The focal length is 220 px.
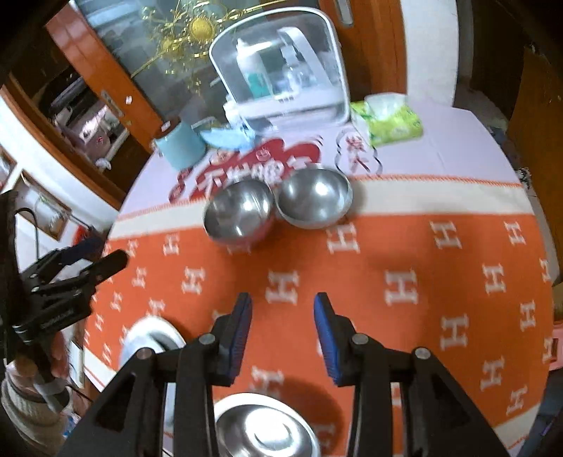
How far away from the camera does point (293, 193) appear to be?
1.071 feet

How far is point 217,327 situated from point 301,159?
39.7cm

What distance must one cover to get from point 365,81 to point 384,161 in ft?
0.89

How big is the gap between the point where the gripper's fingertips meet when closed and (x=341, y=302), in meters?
0.17

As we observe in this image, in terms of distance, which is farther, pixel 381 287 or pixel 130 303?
pixel 130 303

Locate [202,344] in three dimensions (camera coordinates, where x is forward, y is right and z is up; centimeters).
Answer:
(7.1, -3.0, -3.9)

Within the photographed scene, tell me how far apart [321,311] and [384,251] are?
226 millimetres

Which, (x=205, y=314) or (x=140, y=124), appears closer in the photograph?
(x=205, y=314)

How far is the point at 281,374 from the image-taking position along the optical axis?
25.4cm

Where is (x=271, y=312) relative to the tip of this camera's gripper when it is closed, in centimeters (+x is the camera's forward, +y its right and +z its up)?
(16.9, -1.7, -6.5)

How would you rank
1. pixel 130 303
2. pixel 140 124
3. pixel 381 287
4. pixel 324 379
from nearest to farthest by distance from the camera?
pixel 324 379 → pixel 381 287 → pixel 130 303 → pixel 140 124

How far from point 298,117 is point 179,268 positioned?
410 mm

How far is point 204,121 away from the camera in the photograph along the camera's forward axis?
565 mm

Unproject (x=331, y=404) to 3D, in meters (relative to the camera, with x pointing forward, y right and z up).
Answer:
(0.216, 0.064, -0.212)

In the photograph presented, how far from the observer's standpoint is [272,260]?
1.100 ft

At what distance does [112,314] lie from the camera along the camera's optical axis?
395 mm

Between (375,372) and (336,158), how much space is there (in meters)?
0.40

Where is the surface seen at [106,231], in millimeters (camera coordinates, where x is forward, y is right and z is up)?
(1269, -1378, 84)

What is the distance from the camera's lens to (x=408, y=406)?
4.8 centimetres

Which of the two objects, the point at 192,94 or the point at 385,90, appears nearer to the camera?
the point at 385,90

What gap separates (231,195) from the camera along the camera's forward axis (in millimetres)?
347

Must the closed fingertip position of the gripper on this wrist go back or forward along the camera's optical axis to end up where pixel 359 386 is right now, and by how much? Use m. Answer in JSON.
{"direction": "back", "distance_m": 0.075}

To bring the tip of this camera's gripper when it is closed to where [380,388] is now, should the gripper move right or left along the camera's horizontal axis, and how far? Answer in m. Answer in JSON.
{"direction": "right", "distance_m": 0.029}

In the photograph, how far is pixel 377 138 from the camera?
0.35 meters

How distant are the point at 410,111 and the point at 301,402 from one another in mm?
545

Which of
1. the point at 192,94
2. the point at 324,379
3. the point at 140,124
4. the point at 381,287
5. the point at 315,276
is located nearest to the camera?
the point at 324,379

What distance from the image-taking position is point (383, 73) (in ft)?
1.21
